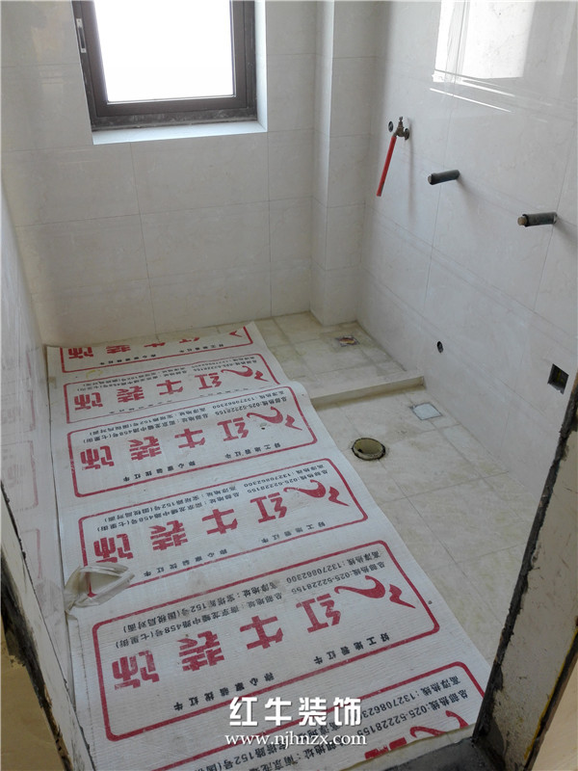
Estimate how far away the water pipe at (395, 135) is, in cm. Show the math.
Endpoints: (392, 121), (379, 197)
Real size ≈ 30.1 cm
Size in pixels = √((392 − 379)² + (197 − 121)²) = 77 px
Focal length ≈ 620 px
Distance = focal length × real size ÷ size in pixels = 620 × 30.1 ÷ 77 = 242.4 cm
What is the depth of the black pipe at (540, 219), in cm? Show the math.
Endpoints: (517, 221), (557, 218)
Real size ≈ 11.5 cm
Size in pixels = √((557 − 517)² + (221 − 218)²) = 40 px
Distance = focal length × real size ÷ size in pixels = 620 × 11.5 ÷ 40 = 178.2 cm
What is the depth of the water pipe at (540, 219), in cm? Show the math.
Endpoints: (517, 221), (557, 218)
Real size ≈ 11.5 cm
Size in pixels = √((557 − 517)² + (221 − 218)²) = 40 px
Distance = focal length × real size ÷ size in pixels = 620 × 11.5 ÷ 40 = 178.2 cm
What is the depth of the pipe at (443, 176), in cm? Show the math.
Endpoints: (427, 180), (460, 173)
Real size ≈ 11.5 cm
Size in pixels = √((460 − 427)² + (180 − 173)²) = 34 px
Distance = focal length × real size ÷ size in pixels = 620 × 11.5 ÷ 34 = 209.7 cm
